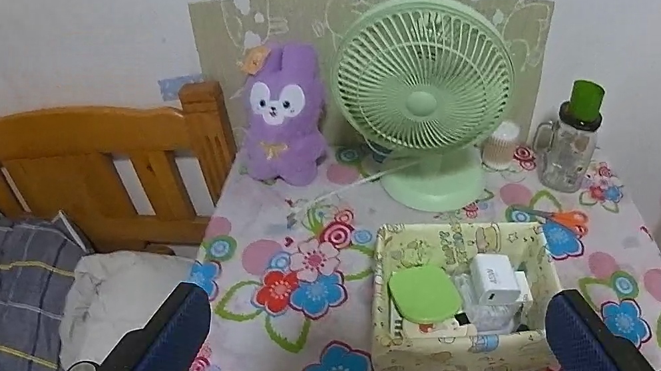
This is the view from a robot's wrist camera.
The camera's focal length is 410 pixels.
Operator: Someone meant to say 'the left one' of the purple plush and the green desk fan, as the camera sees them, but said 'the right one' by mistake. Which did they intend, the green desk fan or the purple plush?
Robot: the purple plush
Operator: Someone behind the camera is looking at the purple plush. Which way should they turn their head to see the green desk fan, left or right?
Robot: right
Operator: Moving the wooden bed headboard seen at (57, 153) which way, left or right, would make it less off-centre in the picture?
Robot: right
